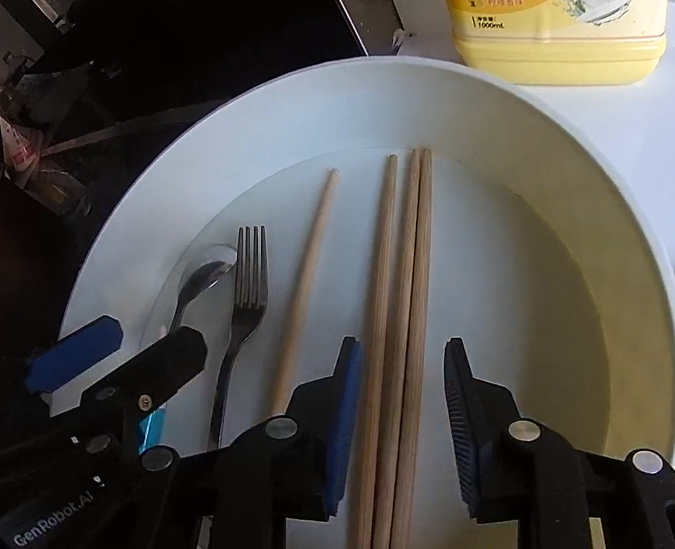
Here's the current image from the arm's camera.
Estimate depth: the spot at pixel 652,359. 87mm
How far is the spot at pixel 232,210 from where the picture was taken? 249mm
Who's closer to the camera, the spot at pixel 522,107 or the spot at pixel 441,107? The spot at pixel 522,107
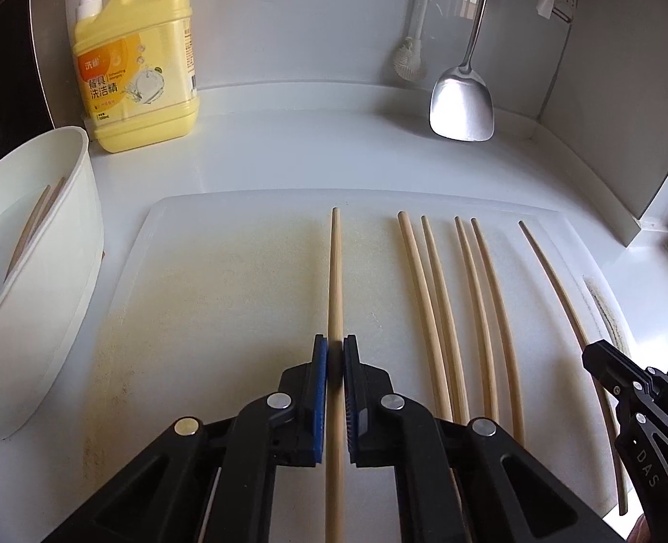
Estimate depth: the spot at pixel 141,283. 151mm
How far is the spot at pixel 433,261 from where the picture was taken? 175mm
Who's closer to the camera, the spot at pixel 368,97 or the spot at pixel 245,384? The spot at pixel 245,384
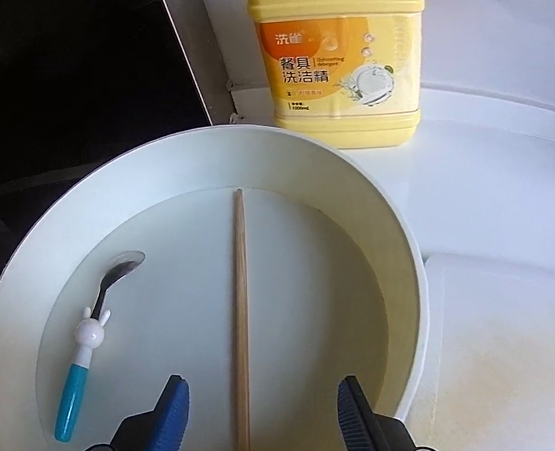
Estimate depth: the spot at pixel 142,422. 80mm
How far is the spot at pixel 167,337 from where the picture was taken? 220mm
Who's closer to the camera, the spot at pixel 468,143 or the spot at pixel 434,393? The spot at pixel 434,393
